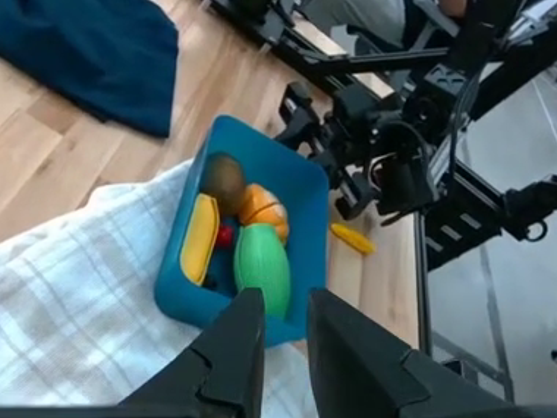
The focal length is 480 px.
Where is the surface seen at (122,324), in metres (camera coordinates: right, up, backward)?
(-0.112, -0.083, -0.331)

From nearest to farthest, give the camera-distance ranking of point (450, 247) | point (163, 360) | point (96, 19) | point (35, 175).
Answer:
point (163, 360) < point (35, 175) < point (96, 19) < point (450, 247)

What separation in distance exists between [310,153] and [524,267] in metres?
2.987

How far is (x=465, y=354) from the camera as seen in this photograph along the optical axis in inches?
87.25

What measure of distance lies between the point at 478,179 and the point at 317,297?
887 mm

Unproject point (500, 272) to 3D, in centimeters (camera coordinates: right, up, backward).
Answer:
(132.4, -38.0, -290.3)

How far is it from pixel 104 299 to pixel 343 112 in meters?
0.335

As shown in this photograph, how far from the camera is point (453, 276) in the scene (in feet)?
8.338

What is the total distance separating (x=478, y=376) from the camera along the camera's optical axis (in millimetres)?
2181

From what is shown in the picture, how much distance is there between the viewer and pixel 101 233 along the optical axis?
35.4cm

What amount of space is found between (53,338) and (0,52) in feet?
0.920

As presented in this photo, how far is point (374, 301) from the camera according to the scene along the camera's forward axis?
0.562m

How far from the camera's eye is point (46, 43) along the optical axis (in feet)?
1.417

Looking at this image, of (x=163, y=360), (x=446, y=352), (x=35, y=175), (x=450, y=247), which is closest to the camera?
(x=163, y=360)

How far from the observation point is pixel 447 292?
7.937 feet

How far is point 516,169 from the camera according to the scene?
3.724 m

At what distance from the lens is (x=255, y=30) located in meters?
0.706

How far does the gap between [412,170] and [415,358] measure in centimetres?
55.0

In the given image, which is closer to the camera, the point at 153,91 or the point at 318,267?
the point at 318,267

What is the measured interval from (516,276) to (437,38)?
172.5 cm

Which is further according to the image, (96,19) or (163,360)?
(96,19)

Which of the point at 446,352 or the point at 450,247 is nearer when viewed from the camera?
the point at 450,247

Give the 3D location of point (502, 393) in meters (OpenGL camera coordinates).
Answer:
(1.033, -0.858, -2.217)
